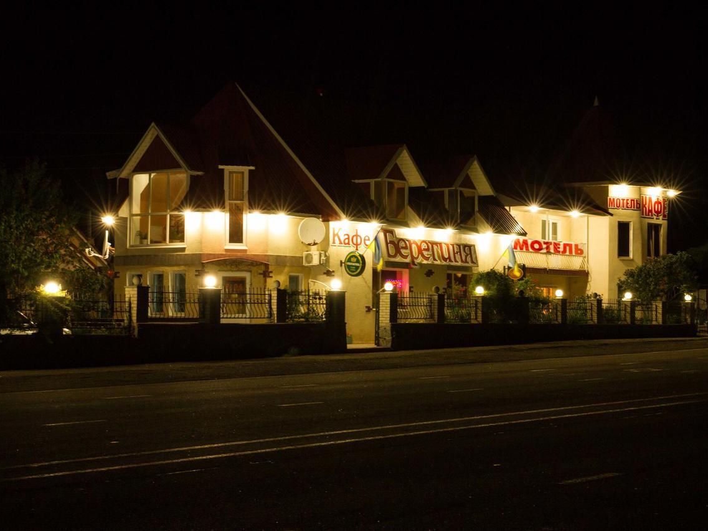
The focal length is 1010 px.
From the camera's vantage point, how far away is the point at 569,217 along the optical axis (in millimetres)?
48193

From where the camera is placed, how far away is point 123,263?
1413 inches

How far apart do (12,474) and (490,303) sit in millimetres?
28901

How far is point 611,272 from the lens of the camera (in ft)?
158

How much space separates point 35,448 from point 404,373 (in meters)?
13.5

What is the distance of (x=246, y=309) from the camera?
97.4 feet

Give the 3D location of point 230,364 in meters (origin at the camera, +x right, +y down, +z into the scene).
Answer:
(-3.19, 2.55, 26.06)

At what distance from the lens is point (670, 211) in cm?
7548

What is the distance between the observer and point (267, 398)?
55.4 ft

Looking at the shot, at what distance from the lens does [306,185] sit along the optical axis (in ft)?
120

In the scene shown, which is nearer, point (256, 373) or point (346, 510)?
point (346, 510)

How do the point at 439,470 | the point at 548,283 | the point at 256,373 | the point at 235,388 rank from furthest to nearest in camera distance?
1. the point at 548,283
2. the point at 256,373
3. the point at 235,388
4. the point at 439,470

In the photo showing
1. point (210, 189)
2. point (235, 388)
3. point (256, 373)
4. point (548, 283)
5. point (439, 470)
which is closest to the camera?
point (439, 470)

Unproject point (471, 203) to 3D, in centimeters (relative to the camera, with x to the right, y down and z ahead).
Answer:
(482, -254, 4186)

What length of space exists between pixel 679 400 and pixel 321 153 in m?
23.7

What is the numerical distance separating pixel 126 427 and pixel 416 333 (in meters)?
21.1

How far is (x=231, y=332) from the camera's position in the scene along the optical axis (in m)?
28.6

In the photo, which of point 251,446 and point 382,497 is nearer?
point 382,497

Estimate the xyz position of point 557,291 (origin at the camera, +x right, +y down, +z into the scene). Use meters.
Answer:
(9.71, 1.25, 48.50)

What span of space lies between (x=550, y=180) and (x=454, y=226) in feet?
39.4

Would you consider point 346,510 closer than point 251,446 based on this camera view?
Yes

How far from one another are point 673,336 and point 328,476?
3826cm

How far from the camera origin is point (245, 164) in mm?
34497
